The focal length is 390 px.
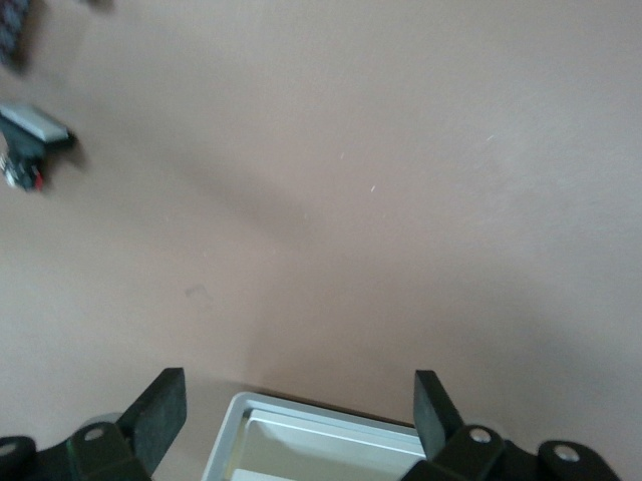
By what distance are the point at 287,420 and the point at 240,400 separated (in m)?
0.047

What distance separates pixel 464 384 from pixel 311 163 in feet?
0.802

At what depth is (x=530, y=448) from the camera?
0.374 meters

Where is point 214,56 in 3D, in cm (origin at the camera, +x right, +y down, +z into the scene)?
(-8.3, -14.3, 29.3)

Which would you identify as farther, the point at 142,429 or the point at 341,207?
the point at 341,207

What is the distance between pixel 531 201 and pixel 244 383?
0.304m

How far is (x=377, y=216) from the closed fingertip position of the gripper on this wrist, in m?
0.185

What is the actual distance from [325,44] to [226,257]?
18.9 cm

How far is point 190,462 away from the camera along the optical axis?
41.5 cm

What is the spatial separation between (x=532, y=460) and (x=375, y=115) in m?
0.249

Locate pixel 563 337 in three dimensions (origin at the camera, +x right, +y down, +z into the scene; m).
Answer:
(0.209, 0.081, 0.337)

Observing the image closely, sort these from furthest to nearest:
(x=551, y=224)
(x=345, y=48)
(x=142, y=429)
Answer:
(x=551, y=224), (x=345, y=48), (x=142, y=429)

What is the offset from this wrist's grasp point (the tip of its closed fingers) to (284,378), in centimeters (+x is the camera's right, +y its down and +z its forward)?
(-2.8, 6.6, 20.8)

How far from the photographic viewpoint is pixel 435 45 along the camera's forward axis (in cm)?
27.9

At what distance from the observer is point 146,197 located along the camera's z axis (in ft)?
1.084

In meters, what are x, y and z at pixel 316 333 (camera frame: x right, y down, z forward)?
(-0.007, 0.081, 0.355)

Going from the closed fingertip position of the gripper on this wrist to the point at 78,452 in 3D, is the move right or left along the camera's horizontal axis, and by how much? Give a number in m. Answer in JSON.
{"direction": "left", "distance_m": 0.051}

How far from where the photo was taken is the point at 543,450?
9.9 centimetres

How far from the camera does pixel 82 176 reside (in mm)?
329

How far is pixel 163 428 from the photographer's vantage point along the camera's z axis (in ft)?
0.423

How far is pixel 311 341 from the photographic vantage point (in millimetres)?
358

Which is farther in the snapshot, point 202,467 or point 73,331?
point 202,467

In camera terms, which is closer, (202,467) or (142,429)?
(142,429)

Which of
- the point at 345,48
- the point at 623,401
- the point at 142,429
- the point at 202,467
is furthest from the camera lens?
the point at 202,467

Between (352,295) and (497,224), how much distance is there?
0.435 feet

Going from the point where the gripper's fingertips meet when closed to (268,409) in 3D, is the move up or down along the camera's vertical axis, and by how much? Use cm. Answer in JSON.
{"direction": "down", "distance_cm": 9.1}

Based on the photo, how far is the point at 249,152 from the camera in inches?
12.29
